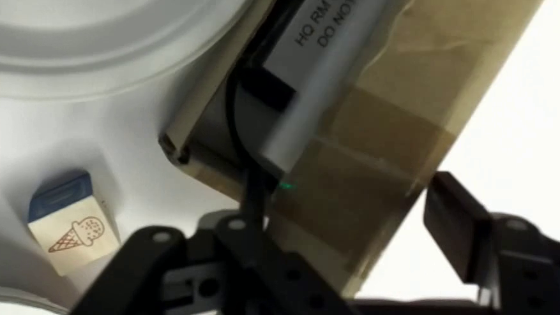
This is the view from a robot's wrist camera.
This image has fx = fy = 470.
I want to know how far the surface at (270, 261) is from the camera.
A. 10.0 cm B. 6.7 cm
A.

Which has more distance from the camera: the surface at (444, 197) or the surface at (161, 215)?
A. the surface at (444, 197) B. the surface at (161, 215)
B.

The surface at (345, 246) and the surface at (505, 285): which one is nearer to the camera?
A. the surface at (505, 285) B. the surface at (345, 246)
A.

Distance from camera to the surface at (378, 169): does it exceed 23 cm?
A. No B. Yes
A.

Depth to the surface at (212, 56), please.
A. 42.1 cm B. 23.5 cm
B.

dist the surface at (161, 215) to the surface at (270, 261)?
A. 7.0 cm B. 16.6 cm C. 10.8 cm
B.

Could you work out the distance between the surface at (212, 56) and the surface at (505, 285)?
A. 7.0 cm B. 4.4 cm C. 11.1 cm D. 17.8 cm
D.

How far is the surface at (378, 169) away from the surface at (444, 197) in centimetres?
2.2 cm

